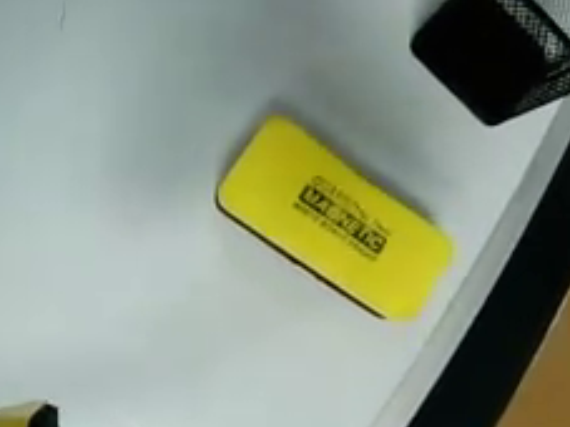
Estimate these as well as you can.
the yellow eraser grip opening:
0.05 m.
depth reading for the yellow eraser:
0.24 m.
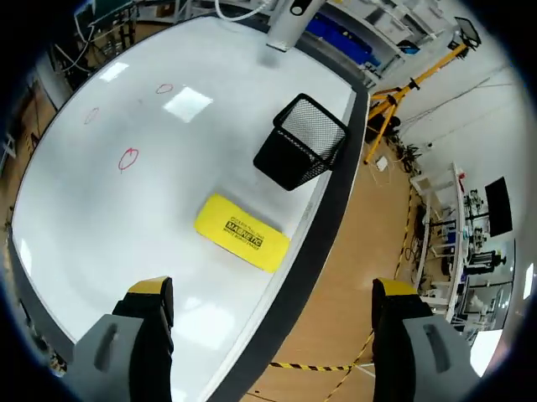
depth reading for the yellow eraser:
0.19 m.
